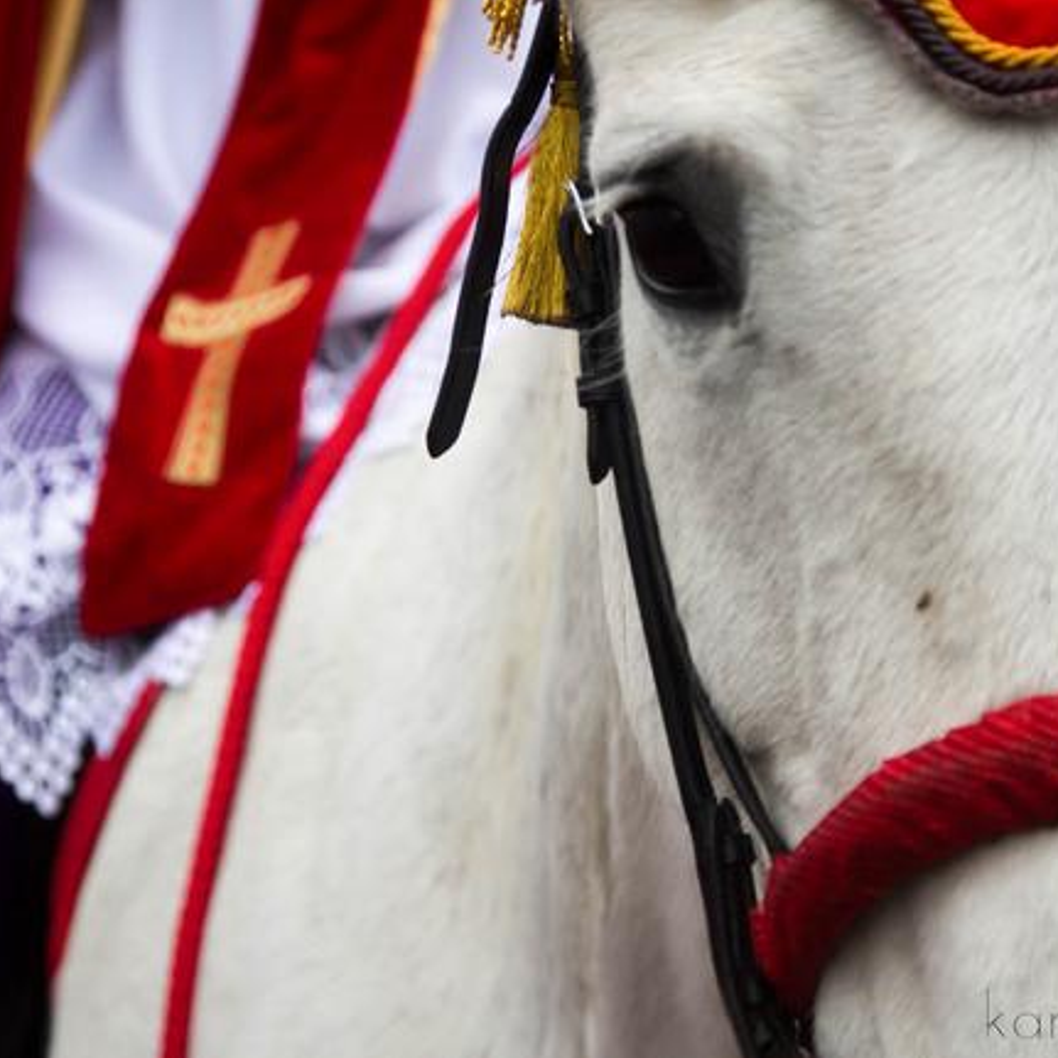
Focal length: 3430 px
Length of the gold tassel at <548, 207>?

roughly 0.10 m

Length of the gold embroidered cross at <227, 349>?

roughly 0.12 m

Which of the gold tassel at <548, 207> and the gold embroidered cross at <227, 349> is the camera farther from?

the gold embroidered cross

